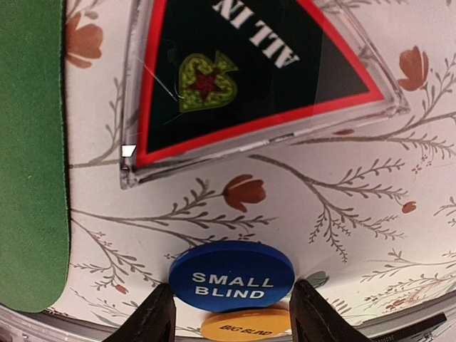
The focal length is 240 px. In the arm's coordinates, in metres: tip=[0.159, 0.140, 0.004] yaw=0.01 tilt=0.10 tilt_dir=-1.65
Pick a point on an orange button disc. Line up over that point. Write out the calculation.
Orange button disc: at (263, 323)
Going straight down, the gripper lands at: (232, 293)
Offset right in the picture ≈ 0.016 m
Offset up in the picture ≈ -0.025 m
Picture right, in the arm's axes = (cos(yaw), sin(yaw)) = (cos(0.01), sin(0.01)) = (1.000, 0.010)
Picture up, in the arm's axes = (-sin(yaw), cos(yaw)) = (-0.010, 1.000)
Move = offset right × picture right + offset up × picture up = 0.016 × (1.000, 0.010) + (-0.025) × (-0.010, 1.000) = (0.016, -0.025) m
Target = tip + move = (0.159, 0.140) + (0.016, -0.025) = (0.175, 0.115) m
Distance to move = √(0.016² + (-0.025)²) = 0.030 m
Already lined up (within 0.02 m)? 0.030 ≥ 0.02, so no
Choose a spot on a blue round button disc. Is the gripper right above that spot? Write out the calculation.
Blue round button disc: at (225, 276)
Going straight down, the gripper lands at: (232, 293)
Offset right in the picture ≈ -0.002 m
Offset up in the picture ≈ 0.019 m
Picture right, in the arm's axes = (cos(yaw), sin(yaw)) = (cos(0.01), sin(0.01)) = (1.000, 0.010)
Picture up, in the arm's axes = (-sin(yaw), cos(yaw)) = (-0.010, 1.000)
Move = offset right × picture right + offset up × picture up = -0.002 × (1.000, 0.010) + 0.019 × (-0.010, 1.000) = (-0.002, 0.019) m
Target = tip + move = (0.159, 0.140) + (-0.002, 0.019) = (0.157, 0.159) m
Distance to move = √((-0.002)² + 0.019²) = 0.019 m
Lined up (within 0.02 m)? 0.019 < 0.02, so yes
